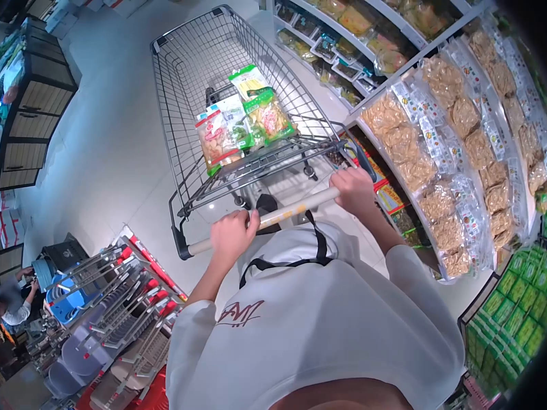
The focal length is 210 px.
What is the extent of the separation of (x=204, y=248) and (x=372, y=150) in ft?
2.584

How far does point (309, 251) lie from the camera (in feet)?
1.550

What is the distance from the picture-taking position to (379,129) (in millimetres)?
553

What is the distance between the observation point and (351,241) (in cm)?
55.8

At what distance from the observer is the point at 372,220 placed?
0.416 metres

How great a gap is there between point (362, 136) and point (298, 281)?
73.8 cm

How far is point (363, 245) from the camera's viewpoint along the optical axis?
132.8 centimetres

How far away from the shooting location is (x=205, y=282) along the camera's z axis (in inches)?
16.37

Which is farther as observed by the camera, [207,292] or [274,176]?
[274,176]

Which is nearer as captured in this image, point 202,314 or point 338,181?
point 202,314

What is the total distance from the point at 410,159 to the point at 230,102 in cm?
73.4

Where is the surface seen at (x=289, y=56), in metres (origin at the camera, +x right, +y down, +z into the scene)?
(0.149, -1.080, 1.245)

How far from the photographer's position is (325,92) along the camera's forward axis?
129.7 cm

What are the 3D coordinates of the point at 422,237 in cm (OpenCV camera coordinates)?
(76.5, 15.7, 85.7)

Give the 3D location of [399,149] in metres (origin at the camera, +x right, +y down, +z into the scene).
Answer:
(0.388, -0.168, 0.537)

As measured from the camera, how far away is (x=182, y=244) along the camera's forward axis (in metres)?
0.486

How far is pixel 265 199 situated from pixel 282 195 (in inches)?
10.11

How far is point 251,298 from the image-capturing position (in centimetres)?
32.0

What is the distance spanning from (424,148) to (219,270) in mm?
659

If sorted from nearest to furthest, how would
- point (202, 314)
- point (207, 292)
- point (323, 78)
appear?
point (202, 314) → point (207, 292) → point (323, 78)

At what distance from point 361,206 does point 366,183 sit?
5.0 cm

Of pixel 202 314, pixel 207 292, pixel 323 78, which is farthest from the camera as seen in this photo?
pixel 323 78

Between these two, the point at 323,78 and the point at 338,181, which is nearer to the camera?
the point at 338,181
